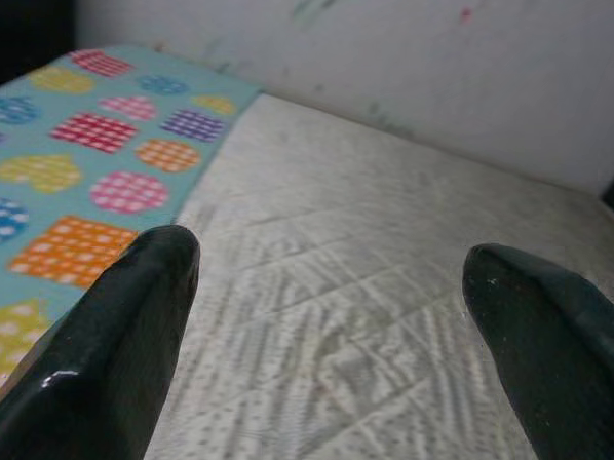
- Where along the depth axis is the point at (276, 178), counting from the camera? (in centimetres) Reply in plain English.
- That's 90.6 centimetres.
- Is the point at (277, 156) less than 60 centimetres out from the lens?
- nope
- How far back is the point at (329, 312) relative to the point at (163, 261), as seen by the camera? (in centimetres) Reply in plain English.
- By about 55.1 centimetres.
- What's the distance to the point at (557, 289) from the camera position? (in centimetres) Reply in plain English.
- The point at (557, 289) sits about 7.1 centimetres away.
